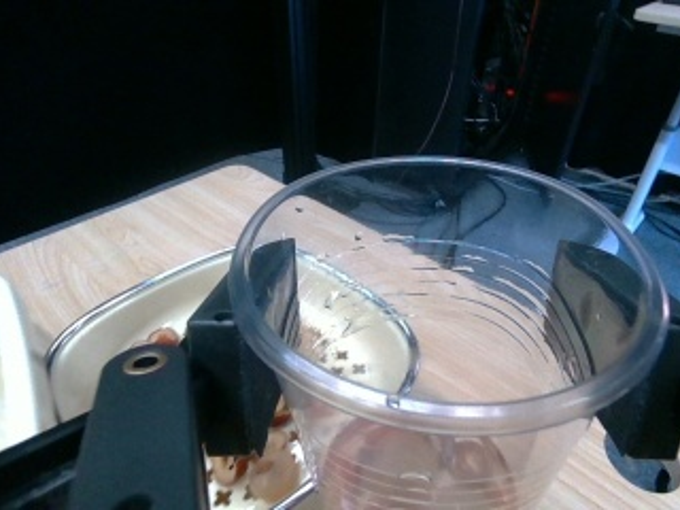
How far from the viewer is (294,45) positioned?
132.1 centimetres

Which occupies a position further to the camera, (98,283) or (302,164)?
(302,164)

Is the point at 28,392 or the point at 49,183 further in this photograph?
the point at 49,183

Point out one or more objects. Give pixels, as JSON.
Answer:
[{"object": "cup", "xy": [438, 351]}, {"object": "tray", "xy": [120, 319]}]

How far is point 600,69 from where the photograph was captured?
1200 mm

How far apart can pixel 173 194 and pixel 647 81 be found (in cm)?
162.0

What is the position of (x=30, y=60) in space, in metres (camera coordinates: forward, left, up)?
(1.086, 0.688, 0.435)

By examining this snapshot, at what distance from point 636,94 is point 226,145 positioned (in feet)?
4.604

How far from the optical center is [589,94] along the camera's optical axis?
1237mm

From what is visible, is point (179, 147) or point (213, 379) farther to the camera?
point (179, 147)

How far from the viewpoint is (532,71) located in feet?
5.491

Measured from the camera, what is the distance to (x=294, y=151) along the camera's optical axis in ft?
4.990

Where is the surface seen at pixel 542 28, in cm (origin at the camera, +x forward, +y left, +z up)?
(158.3, -72.4, 80.7)

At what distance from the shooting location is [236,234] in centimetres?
50.3

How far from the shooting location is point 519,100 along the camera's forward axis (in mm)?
1732

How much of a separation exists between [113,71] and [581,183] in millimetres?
1636

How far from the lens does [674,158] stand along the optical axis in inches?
55.04

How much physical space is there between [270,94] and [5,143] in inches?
27.72
